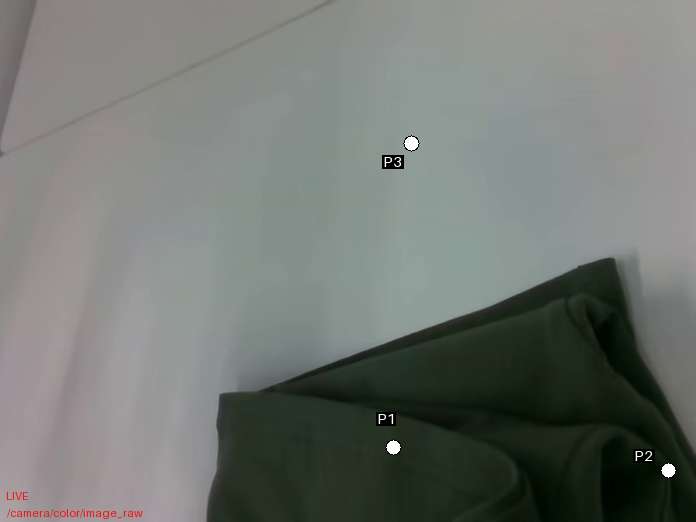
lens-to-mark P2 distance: 0.229 metres
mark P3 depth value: 0.364 metres
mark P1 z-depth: 0.306 metres
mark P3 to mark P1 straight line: 0.163 metres
